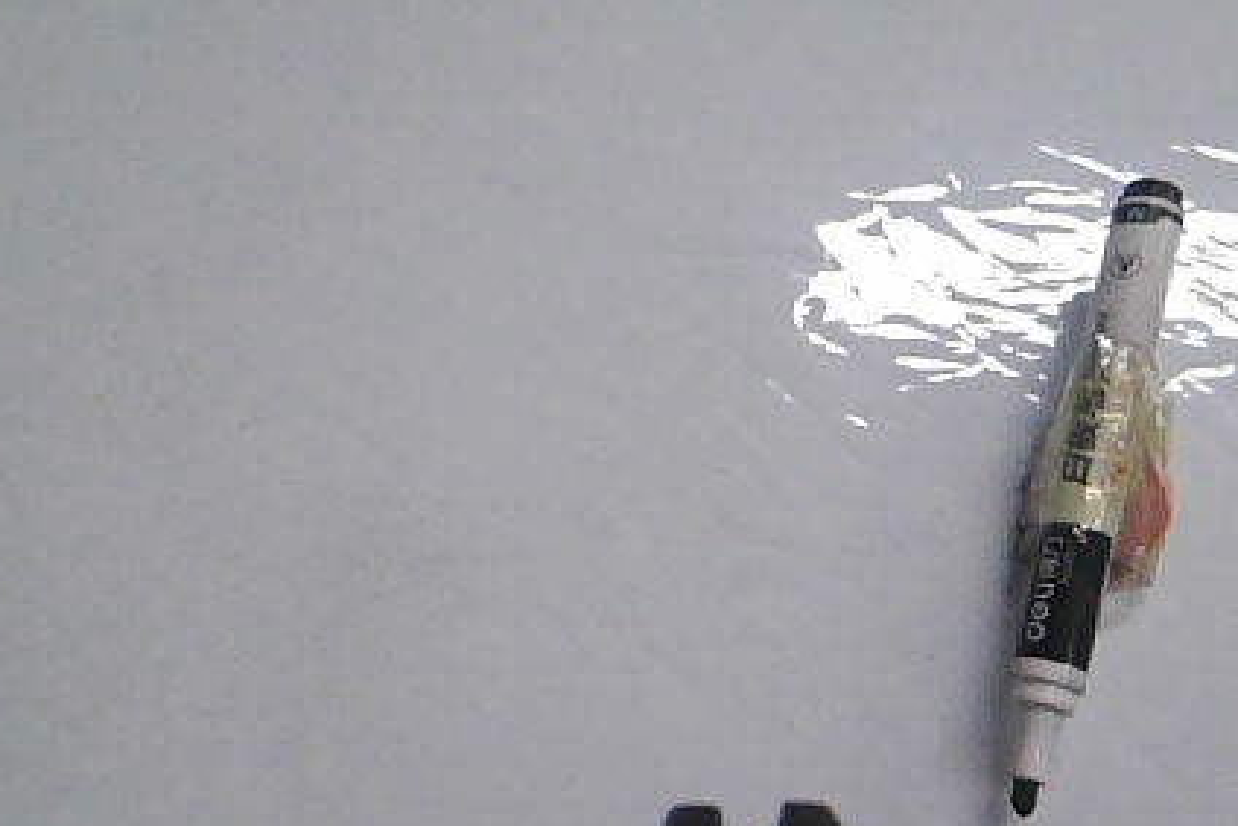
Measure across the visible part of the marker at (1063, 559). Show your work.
True size ≈ 12.8 cm
Edges: (1010, 773), (1158, 181)
Size in the image = sqrt((1158 - 1010)^2 + (773 - 181)^2) = 610 px
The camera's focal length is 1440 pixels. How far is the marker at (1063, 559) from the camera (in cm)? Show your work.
Depth = focal length * true size / size in the image = 1440 * 12.8 / 610 = 30.2 cm
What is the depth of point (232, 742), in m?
0.29
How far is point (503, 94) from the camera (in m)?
0.34
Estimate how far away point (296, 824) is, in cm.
28.4
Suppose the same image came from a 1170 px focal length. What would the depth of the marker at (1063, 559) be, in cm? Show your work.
Depth = focal length * true size / size in the image = 1170 * 12.8 / 610 = 24.6 cm
